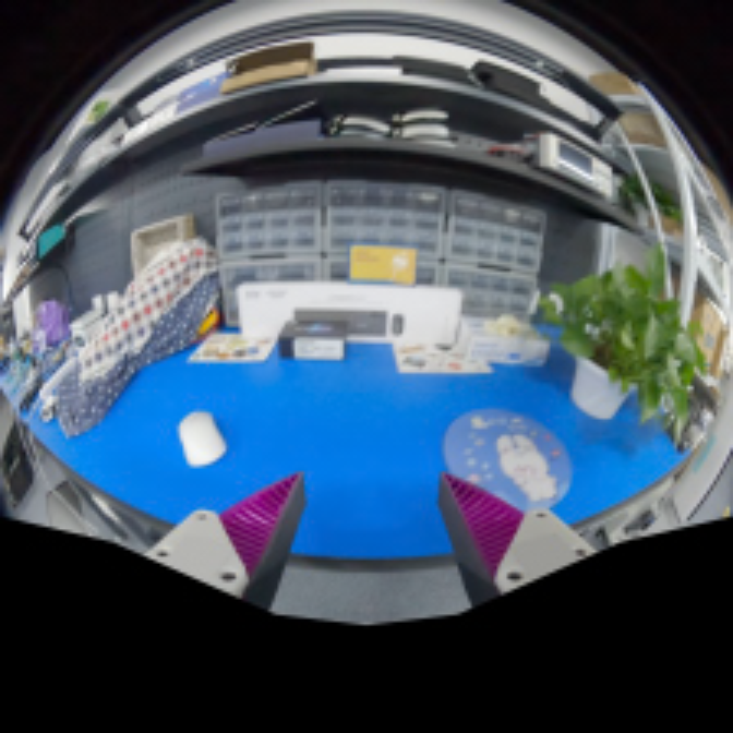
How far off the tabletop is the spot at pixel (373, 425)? about 0.0 centimeters
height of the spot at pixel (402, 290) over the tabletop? about 13.1 centimeters
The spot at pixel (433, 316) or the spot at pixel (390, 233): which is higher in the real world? the spot at pixel (390, 233)
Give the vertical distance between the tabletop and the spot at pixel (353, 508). about 0.0 centimeters
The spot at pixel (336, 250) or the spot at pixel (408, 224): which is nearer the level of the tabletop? the spot at pixel (336, 250)
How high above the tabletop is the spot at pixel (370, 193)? about 34.9 centimeters
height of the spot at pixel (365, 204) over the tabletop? about 32.1 centimeters
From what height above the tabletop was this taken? about 29.7 centimeters
